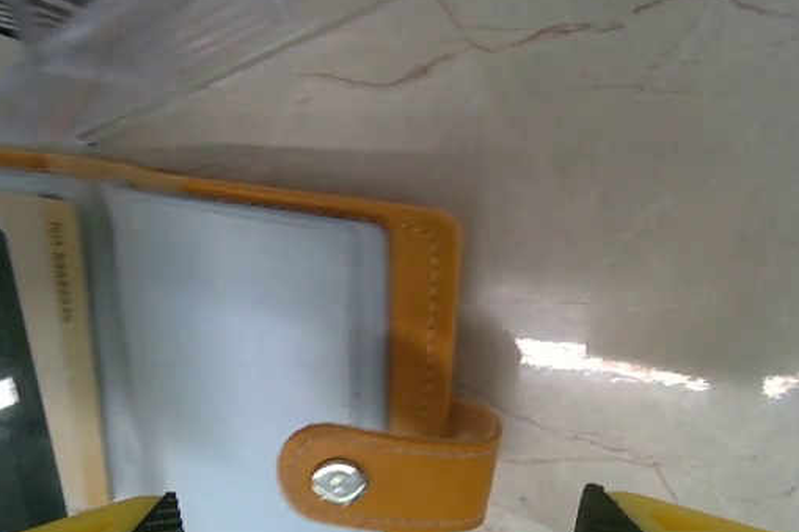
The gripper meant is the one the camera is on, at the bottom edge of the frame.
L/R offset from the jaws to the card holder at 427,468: Right: 0.9 cm
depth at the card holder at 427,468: 10.9 cm
